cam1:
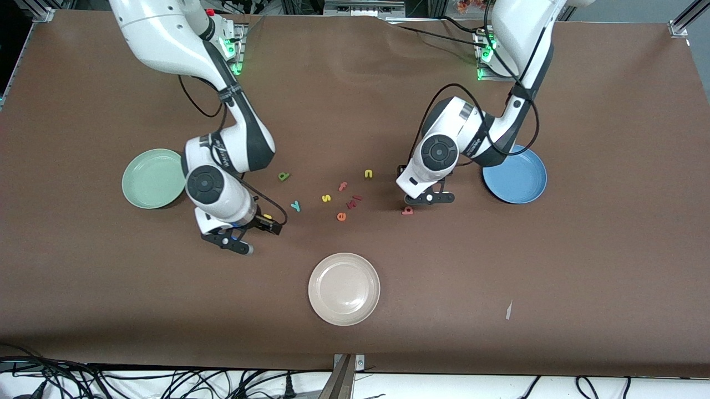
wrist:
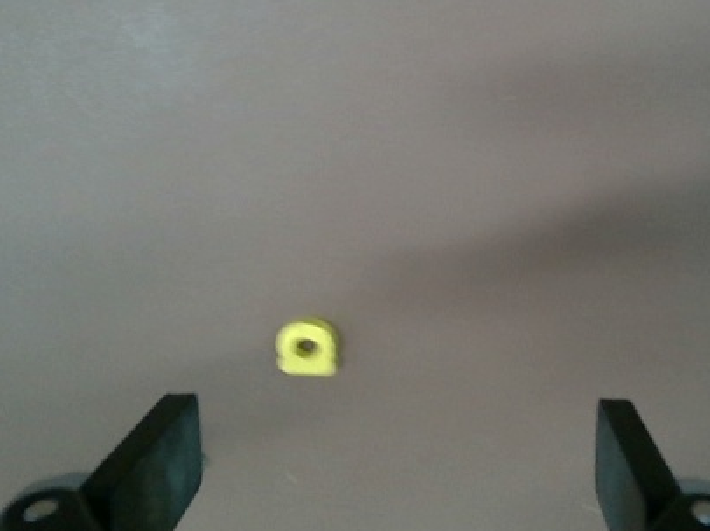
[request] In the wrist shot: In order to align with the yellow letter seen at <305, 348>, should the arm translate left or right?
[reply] Left, I think.
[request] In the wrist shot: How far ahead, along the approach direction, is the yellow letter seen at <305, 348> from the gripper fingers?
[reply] 5.8 inches or so.
